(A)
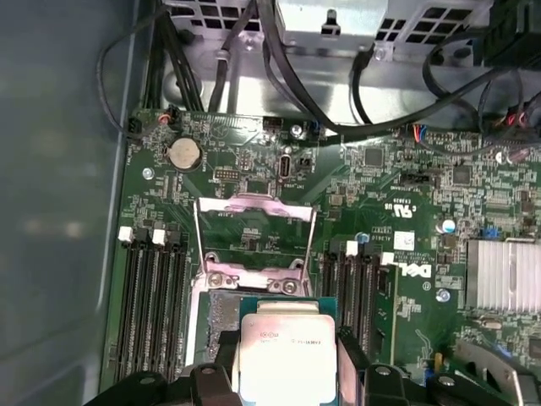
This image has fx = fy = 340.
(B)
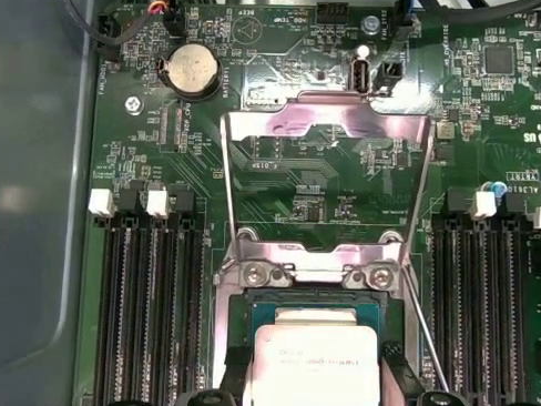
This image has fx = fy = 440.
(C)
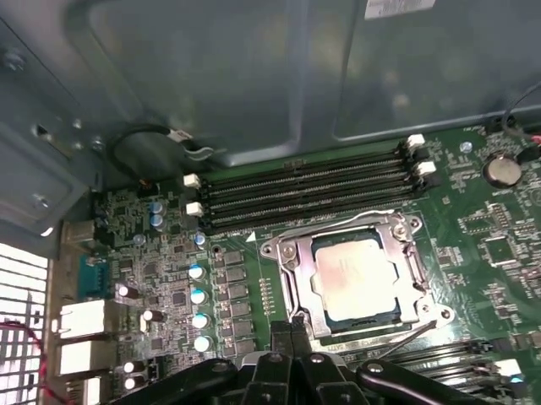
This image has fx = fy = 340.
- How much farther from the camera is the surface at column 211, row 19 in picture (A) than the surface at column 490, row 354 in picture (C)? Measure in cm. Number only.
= 5.2
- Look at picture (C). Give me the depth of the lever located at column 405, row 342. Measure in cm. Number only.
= 18.5
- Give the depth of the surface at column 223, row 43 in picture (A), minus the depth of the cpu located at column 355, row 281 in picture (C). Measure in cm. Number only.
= 5.0
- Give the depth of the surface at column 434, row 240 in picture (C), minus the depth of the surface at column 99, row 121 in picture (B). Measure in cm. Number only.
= 2.9
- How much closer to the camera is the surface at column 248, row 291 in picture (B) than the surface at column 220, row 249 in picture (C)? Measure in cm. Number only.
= 4.9
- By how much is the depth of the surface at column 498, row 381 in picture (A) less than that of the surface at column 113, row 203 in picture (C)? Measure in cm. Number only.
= 7.9
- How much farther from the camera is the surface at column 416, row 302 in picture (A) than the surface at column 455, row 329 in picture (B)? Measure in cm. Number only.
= 5.1
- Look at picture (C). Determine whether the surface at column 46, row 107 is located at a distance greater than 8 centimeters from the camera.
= yep
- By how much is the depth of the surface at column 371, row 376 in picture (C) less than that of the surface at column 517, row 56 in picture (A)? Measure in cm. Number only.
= 6.1
